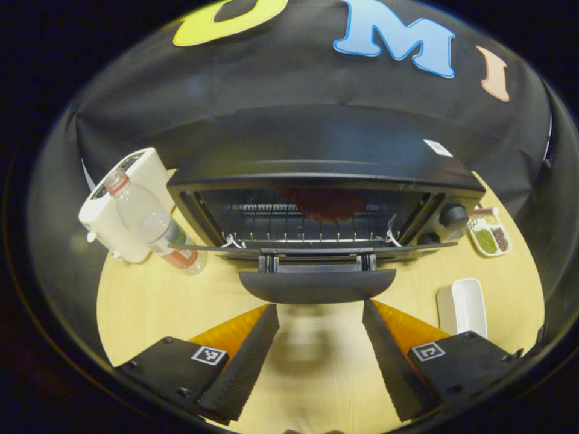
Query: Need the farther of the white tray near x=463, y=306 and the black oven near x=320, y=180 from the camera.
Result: white tray
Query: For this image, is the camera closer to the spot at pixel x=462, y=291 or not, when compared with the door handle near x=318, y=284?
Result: no
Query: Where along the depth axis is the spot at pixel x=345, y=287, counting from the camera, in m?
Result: 0.119
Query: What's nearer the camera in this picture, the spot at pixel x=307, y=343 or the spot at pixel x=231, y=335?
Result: spot at pixel x=231, y=335
